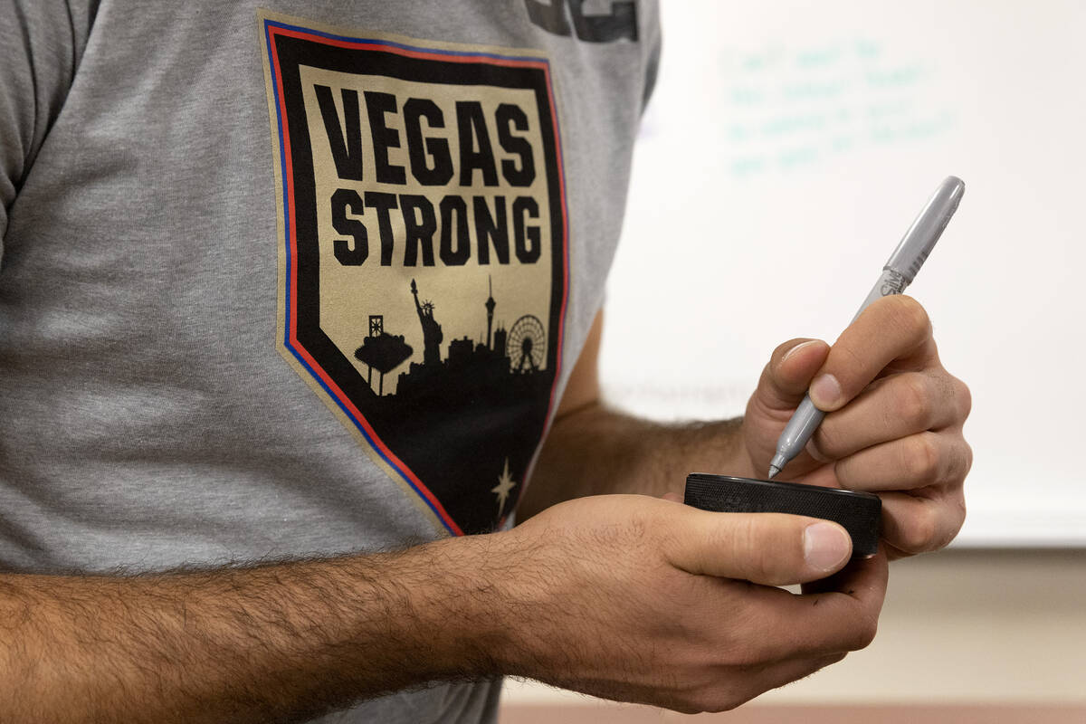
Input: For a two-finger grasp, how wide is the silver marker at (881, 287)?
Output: That'd be about 1.2cm.
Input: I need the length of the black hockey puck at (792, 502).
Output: 7.2cm or so.
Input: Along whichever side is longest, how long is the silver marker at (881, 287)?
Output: About 14.3cm, I think.
